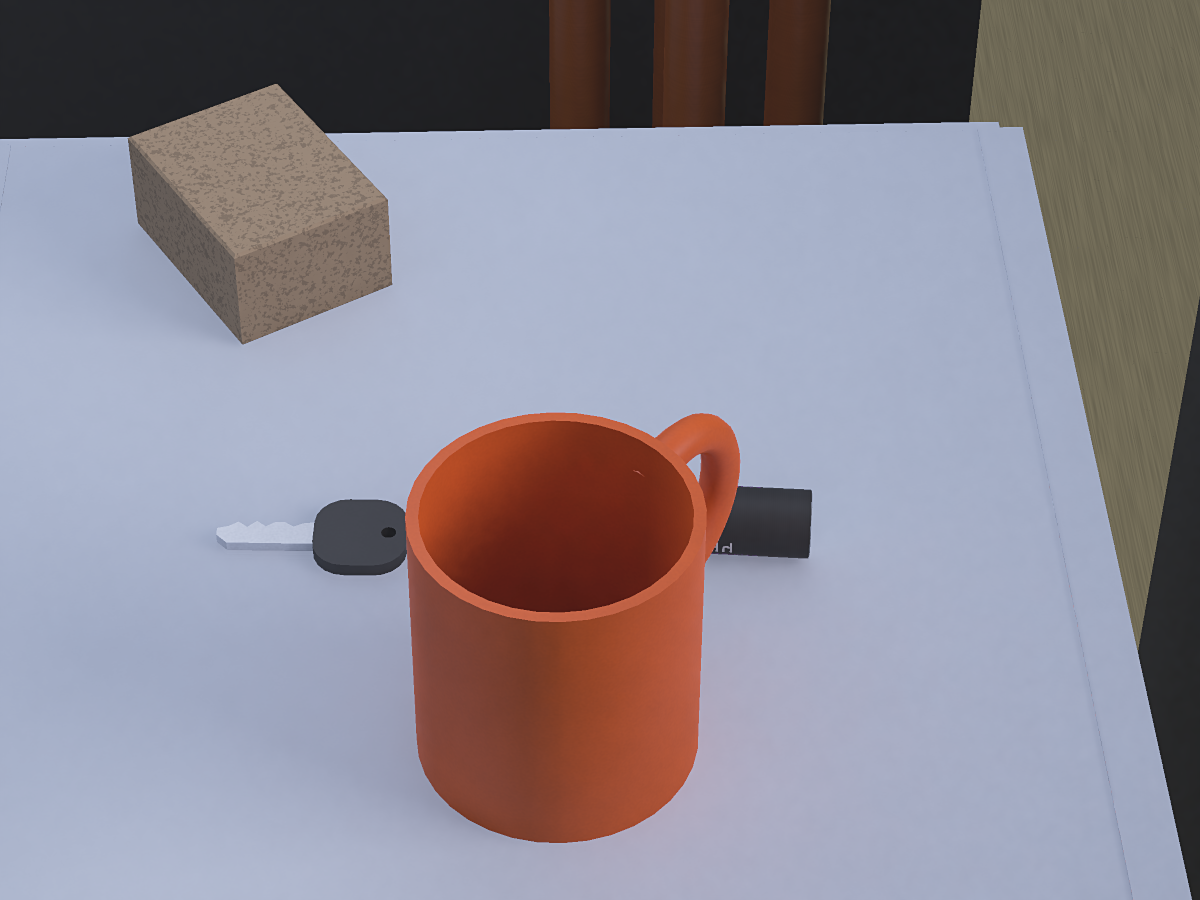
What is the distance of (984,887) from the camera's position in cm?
75.8

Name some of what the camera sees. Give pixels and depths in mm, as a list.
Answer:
- key (333, 537): 839 mm

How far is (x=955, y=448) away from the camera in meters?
0.87

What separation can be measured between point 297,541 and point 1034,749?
20.1 cm

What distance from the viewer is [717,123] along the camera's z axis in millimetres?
1349

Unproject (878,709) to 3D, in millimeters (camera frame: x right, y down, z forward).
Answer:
(70, 65, 800)

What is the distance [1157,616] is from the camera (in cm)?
184.6

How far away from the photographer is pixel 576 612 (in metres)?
0.72

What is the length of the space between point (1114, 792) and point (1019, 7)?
2.31m

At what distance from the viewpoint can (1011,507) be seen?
85.4 cm

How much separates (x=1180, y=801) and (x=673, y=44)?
2.172 ft

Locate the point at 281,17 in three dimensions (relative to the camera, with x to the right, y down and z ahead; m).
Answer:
(-0.156, -0.212, 1.555)

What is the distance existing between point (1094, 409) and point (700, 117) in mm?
1309

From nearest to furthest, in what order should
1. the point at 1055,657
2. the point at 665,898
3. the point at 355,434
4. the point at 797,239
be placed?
the point at 665,898
the point at 1055,657
the point at 355,434
the point at 797,239

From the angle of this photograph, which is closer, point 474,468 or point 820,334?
point 474,468

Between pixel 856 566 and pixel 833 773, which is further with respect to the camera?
pixel 856 566

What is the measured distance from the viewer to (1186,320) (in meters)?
2.68

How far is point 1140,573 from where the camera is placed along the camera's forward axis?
2.46m
